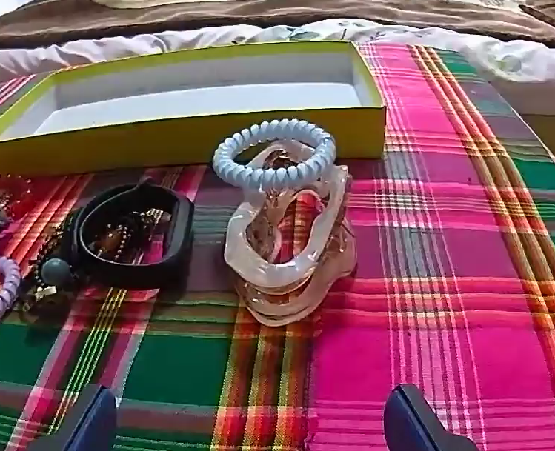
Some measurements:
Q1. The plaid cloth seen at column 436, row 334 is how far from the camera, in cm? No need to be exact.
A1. 17

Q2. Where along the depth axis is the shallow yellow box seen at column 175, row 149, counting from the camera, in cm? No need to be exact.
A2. 27

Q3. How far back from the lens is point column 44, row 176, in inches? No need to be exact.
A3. 11

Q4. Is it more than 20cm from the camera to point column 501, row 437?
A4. no

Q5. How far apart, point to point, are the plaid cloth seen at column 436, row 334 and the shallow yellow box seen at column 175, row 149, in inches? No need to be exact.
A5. 7

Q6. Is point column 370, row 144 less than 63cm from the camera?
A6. yes

